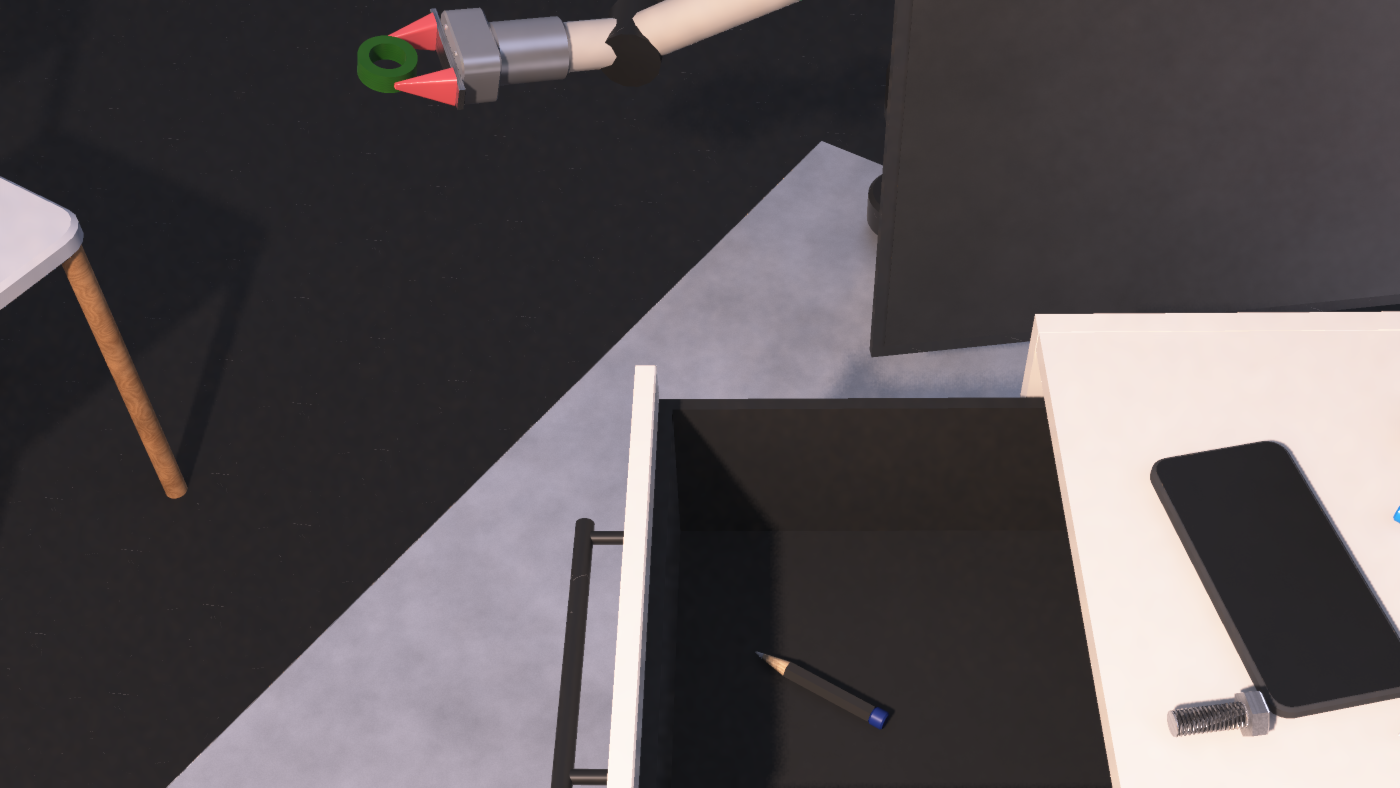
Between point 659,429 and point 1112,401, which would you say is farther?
point 659,429

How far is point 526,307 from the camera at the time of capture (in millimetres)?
2253

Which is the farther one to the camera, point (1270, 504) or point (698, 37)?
point (698, 37)

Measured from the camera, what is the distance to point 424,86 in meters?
1.337

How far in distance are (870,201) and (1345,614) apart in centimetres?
74.7

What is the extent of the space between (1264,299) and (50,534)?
154.1 cm

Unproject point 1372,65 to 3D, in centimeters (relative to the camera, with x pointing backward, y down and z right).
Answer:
(-99.0, -21.1, 43.2)

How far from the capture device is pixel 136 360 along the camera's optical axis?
86.76 inches

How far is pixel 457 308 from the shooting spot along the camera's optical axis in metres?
2.256

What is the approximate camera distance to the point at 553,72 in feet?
4.554

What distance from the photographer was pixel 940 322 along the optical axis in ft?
3.674

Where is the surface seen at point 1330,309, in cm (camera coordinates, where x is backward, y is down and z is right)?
(-115.7, -6.3, 47.3)

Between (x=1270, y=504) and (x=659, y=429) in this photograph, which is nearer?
(x=1270, y=504)

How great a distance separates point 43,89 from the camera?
2.653 meters

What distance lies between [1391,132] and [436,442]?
4.435ft

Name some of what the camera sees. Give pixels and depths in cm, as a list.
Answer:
- bolt (1223,717): 66.8 cm
- pencil (828,691): 86.6 cm

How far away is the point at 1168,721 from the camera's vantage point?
67.5 cm

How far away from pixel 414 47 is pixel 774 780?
2.645 feet
